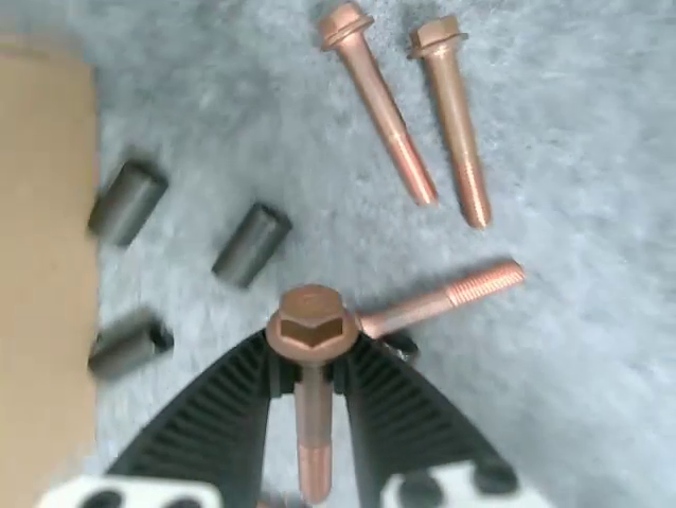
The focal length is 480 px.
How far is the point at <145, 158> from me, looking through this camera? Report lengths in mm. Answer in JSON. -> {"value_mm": 195}
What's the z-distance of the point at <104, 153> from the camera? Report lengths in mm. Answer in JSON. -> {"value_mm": 197}
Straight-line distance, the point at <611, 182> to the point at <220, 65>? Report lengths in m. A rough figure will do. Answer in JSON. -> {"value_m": 0.15}
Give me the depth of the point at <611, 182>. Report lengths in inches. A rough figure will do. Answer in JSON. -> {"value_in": 7}
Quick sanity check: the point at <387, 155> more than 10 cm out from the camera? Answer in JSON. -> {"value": true}
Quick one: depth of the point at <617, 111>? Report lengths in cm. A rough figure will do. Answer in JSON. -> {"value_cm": 17}
